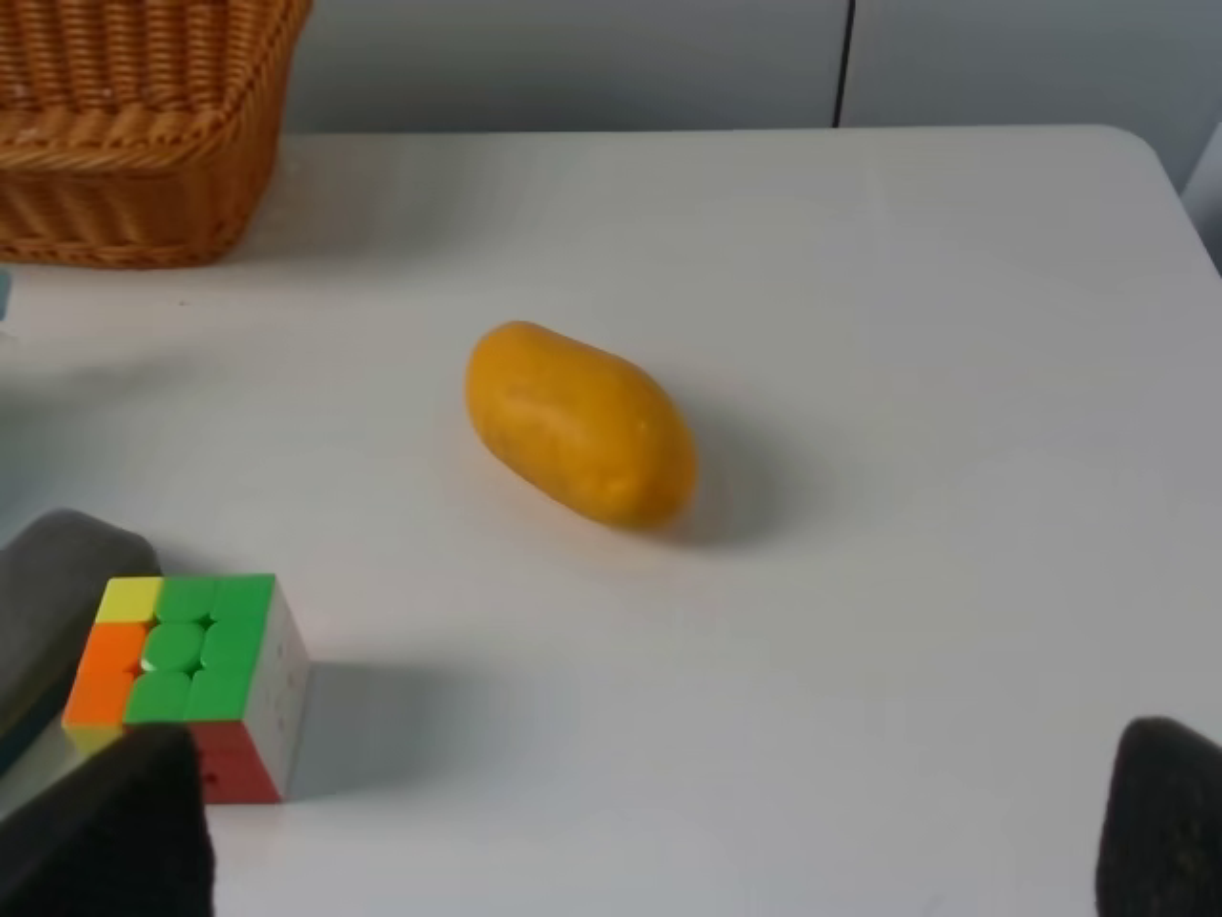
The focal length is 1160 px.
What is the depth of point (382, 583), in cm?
45.3
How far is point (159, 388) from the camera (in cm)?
51.9
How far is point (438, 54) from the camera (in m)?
0.754
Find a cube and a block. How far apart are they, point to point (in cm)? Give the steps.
Cube: pixel (197, 650), depth ≈ 36.4 cm
Block: pixel (128, 602), depth ≈ 38.0 cm
Difference in the image plane ≈ 3.1 cm
Depth difference = 38.0 - 36.4 = 1.6 cm
Straight-line distance = √(difference in the image plane² + depth difference²) = √(3.1² + 1.6²) = 3.5 cm
